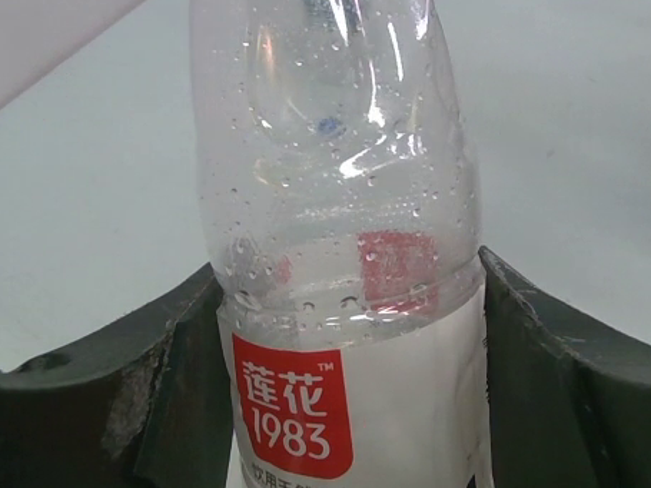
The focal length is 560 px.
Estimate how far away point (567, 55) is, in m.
0.586
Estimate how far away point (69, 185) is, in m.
0.569
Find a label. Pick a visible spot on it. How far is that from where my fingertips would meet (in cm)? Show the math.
Where the fingertips would meet: pixel (361, 258), depth: about 14.9 cm
Label: pixel (365, 437), depth: about 10.0 cm
Ahead = object depth - fingertip depth = 10.0 - 14.9 = -4.9 cm
Right of the fingertips: about 0.1 cm
Down from the fingertips: about 2.6 cm
Total distance = sqrt(ahead^2 + right^2 + down^2) = sqrt((-4.9)^2 + 0.1^2 + 2.6^2) = 5.5 cm
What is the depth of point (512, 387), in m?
0.101
